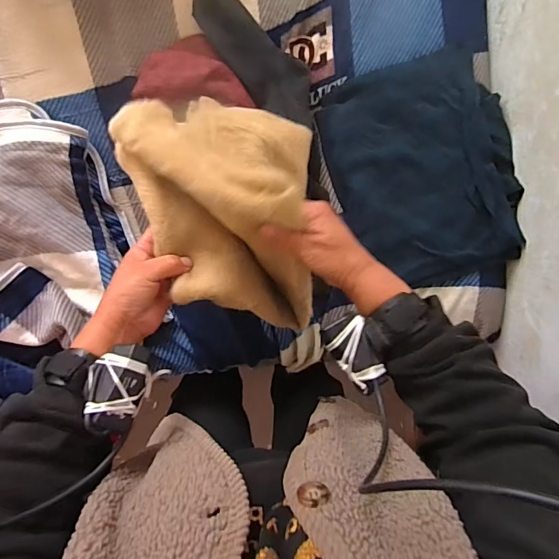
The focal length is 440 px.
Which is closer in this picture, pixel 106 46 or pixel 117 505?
pixel 117 505

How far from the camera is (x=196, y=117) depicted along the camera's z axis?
1.648 feet

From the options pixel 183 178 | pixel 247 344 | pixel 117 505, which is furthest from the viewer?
pixel 247 344

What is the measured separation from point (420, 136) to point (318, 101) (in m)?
0.163

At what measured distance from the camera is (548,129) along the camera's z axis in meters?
0.585

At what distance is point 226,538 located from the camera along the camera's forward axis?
258mm

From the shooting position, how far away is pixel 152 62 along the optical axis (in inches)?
24.49

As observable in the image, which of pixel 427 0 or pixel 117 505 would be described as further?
pixel 427 0

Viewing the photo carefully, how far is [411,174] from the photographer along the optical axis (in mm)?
668

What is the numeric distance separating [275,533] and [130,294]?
0.237 m

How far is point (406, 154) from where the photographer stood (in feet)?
2.180

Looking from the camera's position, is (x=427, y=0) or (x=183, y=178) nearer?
(x=183, y=178)

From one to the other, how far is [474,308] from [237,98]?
0.500 m

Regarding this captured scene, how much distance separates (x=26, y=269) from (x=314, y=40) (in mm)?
544

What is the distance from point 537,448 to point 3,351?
2.337 feet

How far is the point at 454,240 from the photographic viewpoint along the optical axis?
2.230ft

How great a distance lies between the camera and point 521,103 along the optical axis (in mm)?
632

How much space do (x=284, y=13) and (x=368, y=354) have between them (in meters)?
0.531

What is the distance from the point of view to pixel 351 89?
0.661 meters

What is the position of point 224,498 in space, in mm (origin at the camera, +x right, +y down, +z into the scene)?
(-36, 143, 284)

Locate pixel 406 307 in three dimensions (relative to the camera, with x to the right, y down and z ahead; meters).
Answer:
(0.113, 0.025, 0.385)

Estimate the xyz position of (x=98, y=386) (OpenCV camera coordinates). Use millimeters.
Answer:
(-149, 88, 359)

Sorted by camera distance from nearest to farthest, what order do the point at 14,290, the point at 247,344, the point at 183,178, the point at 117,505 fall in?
the point at 117,505
the point at 183,178
the point at 14,290
the point at 247,344
